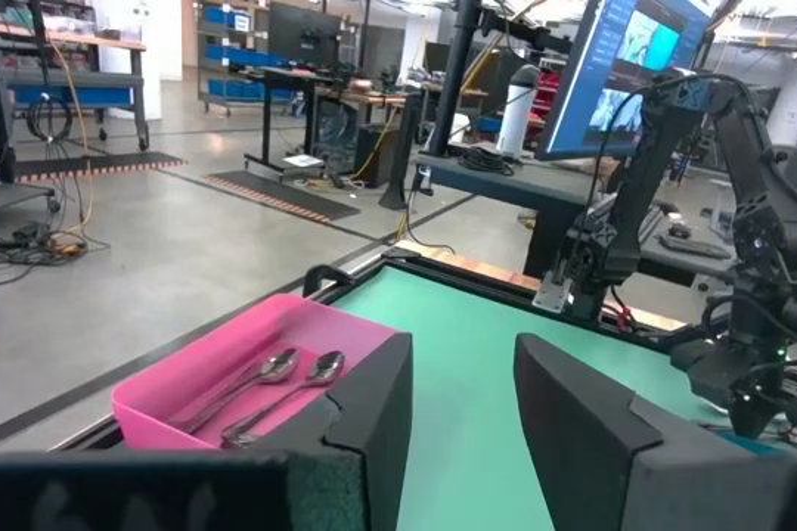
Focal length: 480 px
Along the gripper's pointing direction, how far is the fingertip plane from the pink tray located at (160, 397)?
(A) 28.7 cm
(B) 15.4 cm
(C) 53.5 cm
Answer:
A
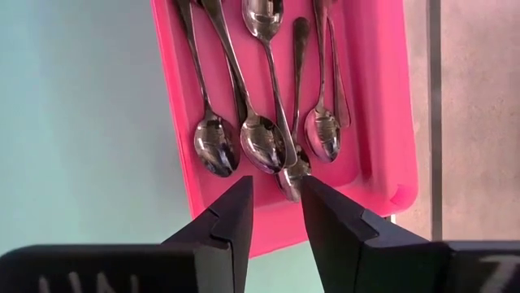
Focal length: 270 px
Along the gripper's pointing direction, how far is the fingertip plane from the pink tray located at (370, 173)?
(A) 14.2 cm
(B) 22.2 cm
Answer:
A
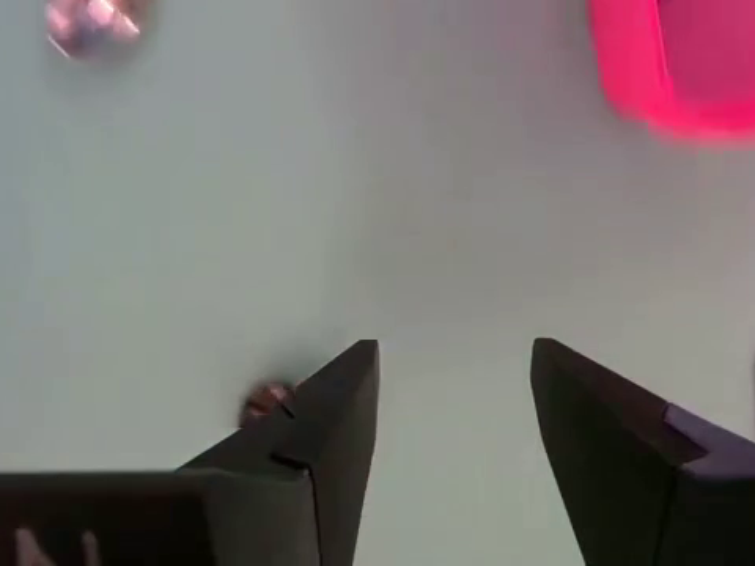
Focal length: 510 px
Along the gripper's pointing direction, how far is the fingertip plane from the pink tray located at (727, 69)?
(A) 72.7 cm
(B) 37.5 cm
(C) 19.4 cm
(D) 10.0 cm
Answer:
D
